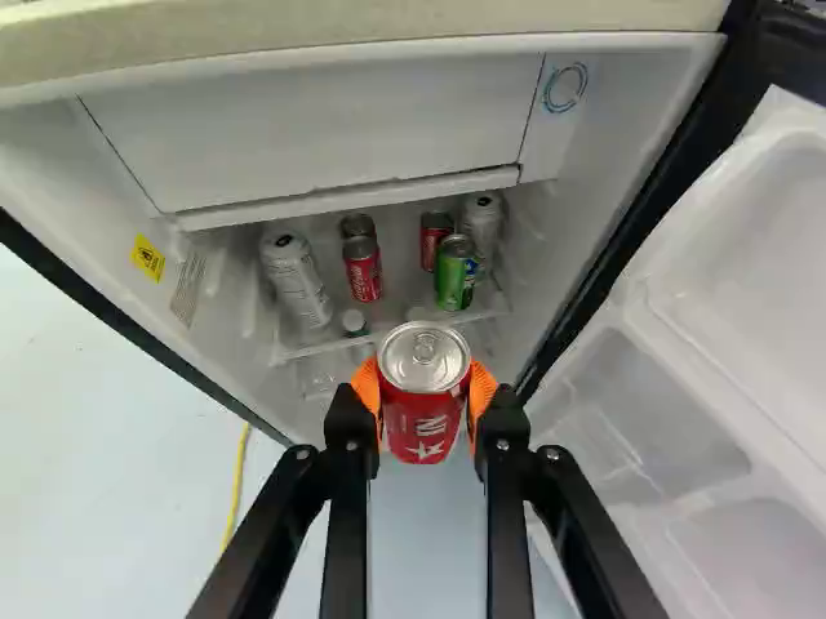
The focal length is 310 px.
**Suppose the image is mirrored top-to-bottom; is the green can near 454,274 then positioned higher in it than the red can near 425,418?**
No

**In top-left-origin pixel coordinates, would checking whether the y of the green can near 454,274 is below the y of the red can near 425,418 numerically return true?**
Yes

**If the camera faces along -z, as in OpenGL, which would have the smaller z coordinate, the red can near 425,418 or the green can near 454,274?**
The green can

